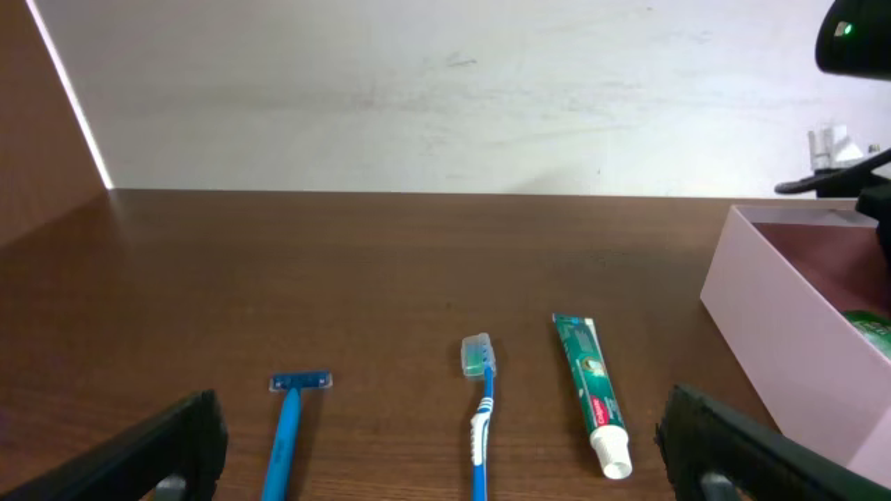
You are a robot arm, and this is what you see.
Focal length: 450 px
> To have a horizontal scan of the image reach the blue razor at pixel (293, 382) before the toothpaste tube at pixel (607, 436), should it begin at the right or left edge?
left
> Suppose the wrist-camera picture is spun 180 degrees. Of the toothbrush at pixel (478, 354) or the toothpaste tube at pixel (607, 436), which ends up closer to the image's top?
the toothpaste tube
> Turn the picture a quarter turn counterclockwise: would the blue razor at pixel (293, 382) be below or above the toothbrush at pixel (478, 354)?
below
